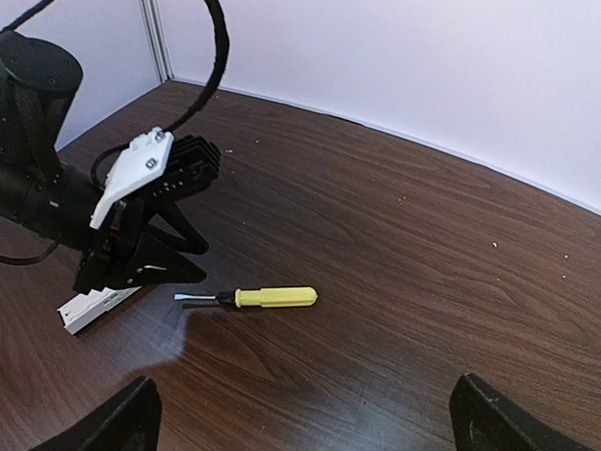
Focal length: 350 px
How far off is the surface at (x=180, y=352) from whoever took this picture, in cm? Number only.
31.7
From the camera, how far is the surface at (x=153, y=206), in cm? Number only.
25.2
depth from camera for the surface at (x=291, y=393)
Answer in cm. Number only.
28.9
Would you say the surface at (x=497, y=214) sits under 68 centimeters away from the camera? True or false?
True.
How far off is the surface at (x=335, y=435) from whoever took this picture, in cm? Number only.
26.1
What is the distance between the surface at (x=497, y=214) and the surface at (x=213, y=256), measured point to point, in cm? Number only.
37.7
